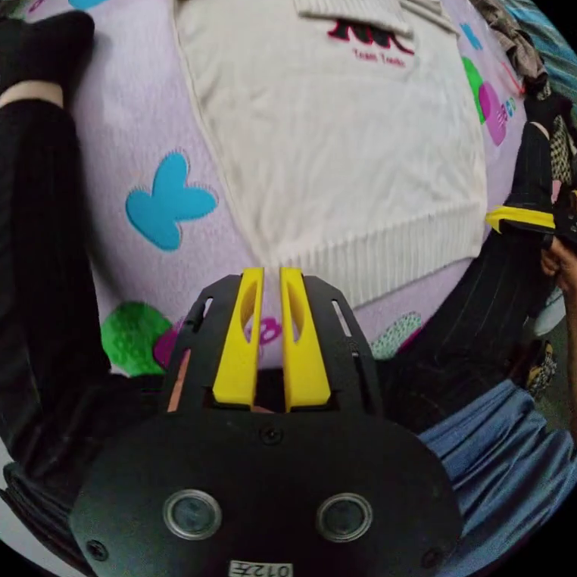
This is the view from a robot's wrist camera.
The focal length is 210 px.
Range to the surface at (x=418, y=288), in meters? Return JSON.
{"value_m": 0.278}

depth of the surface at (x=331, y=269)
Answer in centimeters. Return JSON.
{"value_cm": 22.3}

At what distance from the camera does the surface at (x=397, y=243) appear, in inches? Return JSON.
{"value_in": 9.2}

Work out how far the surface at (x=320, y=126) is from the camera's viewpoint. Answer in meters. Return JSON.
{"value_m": 0.154}

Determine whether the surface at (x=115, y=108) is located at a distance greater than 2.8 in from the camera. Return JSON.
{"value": true}

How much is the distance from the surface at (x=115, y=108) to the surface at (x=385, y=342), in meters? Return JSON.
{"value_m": 0.434}

